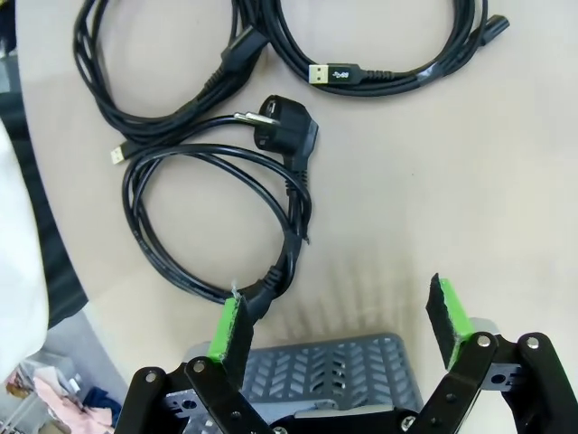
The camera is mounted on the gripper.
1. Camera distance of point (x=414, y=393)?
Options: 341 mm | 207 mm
207 mm
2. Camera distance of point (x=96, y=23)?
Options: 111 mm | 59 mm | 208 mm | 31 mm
208 mm
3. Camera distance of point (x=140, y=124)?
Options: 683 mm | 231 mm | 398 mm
231 mm
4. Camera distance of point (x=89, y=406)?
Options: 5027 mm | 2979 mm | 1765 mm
1765 mm
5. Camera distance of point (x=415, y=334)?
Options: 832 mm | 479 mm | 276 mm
276 mm
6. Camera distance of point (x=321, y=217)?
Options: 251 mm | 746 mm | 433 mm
251 mm
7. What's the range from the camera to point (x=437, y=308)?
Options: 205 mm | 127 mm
127 mm
